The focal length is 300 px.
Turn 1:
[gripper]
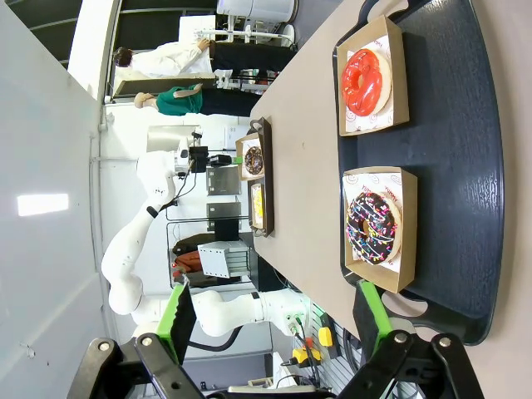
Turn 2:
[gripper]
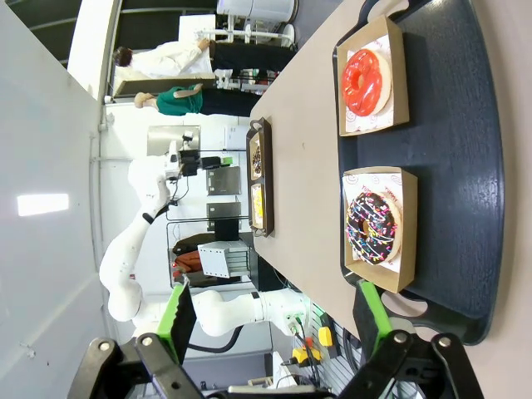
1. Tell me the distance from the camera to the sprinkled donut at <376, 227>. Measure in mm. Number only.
355
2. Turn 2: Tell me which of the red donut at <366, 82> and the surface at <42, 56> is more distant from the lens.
surface at <42, 56>
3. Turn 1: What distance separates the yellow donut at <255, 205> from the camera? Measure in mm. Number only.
1030
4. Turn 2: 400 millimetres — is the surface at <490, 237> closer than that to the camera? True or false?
true
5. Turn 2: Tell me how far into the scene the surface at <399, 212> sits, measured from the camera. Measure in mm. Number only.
320
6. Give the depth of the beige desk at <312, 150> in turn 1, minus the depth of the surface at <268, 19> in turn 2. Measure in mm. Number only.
-2158
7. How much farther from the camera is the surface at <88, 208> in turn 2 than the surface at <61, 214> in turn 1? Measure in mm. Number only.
813
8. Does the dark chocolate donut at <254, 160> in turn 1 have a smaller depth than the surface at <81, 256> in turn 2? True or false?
true
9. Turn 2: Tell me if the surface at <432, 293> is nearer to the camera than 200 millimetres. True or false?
false
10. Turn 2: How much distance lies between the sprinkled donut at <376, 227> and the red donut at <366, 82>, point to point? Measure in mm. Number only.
188
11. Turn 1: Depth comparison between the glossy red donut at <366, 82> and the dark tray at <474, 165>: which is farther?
glossy red donut
